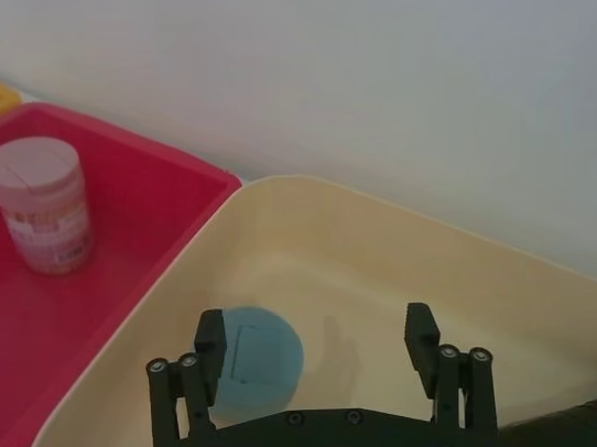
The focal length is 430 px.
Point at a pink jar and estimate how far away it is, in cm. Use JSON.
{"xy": [33, 173], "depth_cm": 24.5}
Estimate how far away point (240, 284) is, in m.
0.311
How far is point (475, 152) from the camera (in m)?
0.317
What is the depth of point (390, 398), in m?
0.277
